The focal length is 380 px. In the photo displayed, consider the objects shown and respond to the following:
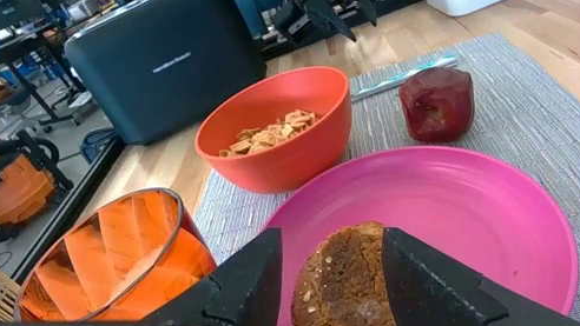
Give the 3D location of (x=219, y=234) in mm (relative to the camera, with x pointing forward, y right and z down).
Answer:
(353, -65, 67)

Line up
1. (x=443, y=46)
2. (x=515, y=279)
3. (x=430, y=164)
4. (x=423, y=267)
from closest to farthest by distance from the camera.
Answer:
(x=423, y=267), (x=515, y=279), (x=430, y=164), (x=443, y=46)

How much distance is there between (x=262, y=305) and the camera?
7.5 centimetres

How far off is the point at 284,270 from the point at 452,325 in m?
0.22

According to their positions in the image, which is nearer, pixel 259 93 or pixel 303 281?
pixel 303 281

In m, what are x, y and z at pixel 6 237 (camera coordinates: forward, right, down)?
(2.690, -1.999, 0.524)

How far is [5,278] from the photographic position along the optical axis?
0.950ft

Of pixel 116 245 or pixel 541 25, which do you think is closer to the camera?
pixel 116 245

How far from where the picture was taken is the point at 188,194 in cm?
43.3

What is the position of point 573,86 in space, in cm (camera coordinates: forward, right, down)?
(32.4, 24.6, -6.6)

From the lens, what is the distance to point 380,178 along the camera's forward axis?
0.31m

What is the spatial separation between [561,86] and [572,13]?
0.16 meters

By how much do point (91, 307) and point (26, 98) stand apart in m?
5.53

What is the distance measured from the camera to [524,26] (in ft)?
1.45

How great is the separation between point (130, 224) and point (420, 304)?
0.601 ft

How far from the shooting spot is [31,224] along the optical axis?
272.8cm

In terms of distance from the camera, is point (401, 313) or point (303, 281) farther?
point (303, 281)

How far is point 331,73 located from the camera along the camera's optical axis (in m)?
0.37

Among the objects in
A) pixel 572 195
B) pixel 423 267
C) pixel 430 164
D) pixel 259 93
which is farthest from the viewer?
pixel 259 93

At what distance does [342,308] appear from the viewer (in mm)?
217

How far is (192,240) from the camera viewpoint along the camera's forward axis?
0.19 meters

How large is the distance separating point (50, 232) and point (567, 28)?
63.5 cm

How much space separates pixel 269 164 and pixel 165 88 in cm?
31.7
